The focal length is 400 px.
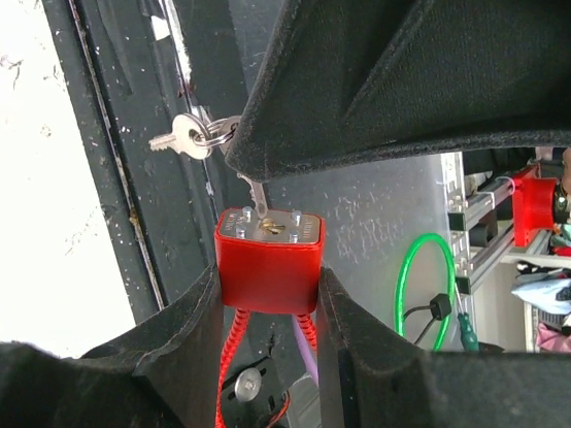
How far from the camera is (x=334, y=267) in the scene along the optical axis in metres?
0.45

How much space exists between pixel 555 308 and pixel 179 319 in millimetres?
1942

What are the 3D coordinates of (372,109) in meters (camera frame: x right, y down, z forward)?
(0.020, -0.024, 0.094)

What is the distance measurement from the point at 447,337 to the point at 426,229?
0.651 ft

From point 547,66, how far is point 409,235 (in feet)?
1.70

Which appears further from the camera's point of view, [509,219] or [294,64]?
[509,219]

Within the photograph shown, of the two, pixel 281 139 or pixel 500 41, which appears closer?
pixel 500 41

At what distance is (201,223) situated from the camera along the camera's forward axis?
0.33 meters

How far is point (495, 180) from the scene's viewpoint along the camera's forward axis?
829 millimetres

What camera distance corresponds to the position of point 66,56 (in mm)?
260

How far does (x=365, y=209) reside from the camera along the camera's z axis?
0.50m

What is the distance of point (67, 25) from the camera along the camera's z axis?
0.854 feet

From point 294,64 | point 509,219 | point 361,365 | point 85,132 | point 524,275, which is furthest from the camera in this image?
point 524,275

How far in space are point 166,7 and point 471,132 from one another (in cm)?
28.8

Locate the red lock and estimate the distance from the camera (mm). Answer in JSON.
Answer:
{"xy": [269, 259], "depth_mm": 121}

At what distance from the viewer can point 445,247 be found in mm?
642

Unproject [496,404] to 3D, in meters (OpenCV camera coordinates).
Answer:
(0.016, 0.014, 0.030)

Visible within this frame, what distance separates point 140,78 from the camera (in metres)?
0.29
